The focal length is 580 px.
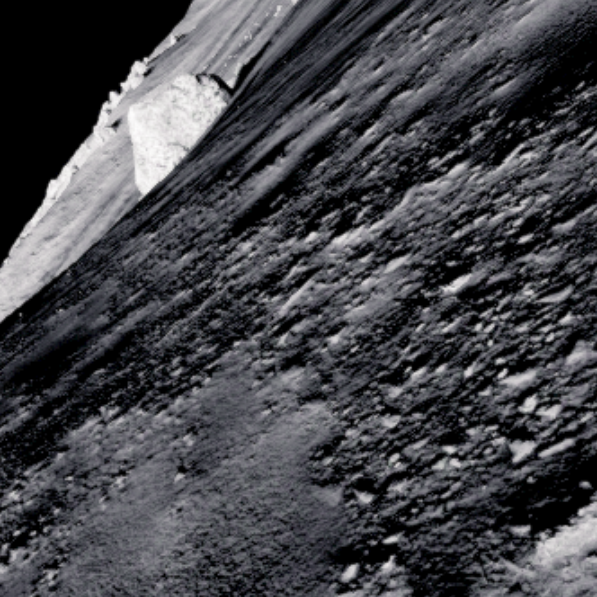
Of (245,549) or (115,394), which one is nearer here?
(245,549)

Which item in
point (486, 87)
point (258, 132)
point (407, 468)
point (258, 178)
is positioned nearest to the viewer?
point (407, 468)

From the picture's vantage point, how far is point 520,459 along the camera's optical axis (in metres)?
1.06

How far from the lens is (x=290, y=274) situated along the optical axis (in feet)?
8.49

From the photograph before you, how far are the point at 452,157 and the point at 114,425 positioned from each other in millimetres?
1853

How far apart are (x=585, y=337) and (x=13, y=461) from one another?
10.0 feet

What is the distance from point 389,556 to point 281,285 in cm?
161

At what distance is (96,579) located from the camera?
1.73 m

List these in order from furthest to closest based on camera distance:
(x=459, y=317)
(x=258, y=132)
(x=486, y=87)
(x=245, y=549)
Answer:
(x=258, y=132) > (x=486, y=87) > (x=459, y=317) > (x=245, y=549)

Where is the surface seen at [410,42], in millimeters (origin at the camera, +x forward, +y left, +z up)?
(3952, -748, 1693)

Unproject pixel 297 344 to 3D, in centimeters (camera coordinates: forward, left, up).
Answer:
(207, 0, -17)

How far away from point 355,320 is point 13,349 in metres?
5.77

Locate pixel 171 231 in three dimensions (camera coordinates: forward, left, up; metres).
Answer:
(5.48, 1.19, 0.62)

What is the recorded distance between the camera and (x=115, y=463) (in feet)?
7.41

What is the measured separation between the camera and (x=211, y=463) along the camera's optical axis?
180cm

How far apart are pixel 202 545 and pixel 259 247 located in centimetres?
192

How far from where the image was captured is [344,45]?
20.9 feet

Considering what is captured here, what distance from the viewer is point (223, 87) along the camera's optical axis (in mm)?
26156

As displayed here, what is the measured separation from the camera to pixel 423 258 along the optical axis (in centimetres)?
187

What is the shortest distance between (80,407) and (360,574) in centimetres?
245

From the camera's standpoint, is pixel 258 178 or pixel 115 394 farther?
pixel 258 178

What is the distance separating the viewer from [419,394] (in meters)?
1.41

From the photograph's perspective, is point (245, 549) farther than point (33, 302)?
No
